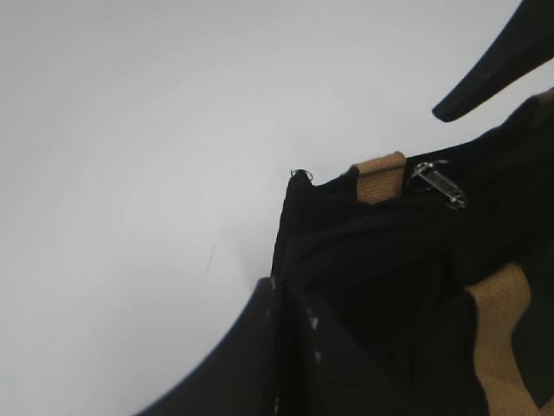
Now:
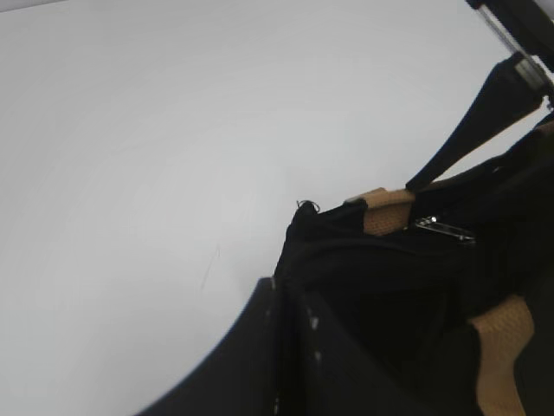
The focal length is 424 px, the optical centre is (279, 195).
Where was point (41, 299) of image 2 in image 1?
[48, 276]
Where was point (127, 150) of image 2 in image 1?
[133, 127]
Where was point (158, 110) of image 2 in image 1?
[164, 87]
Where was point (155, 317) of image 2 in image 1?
[162, 294]
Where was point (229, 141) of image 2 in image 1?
[236, 119]
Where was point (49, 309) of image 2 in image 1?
[57, 286]
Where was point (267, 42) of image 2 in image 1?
[275, 17]
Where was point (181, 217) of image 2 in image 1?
[187, 195]
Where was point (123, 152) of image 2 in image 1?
[128, 130]
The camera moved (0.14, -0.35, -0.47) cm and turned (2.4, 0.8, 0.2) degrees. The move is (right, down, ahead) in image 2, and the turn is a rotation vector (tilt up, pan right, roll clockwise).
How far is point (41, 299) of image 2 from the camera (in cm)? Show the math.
In image 1: (48, 276)
Lens distortion: small
Without the rotation = (48, 276) rotated by (-2.4, -0.8, -0.2) degrees = (38, 296)
Shift in x = 38 - 41 = -3 px, too small to triangulate
Estimated depth ≈ 31.8 cm
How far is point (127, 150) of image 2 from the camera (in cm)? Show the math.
In image 1: (133, 127)
Lens distortion: small
Without the rotation = (133, 127) rotated by (-2.4, -0.8, -0.2) degrees = (127, 145)
Shift in y = 145 - 150 = -5 px, too small to triangulate
Estimated depth ≈ 38.9 cm
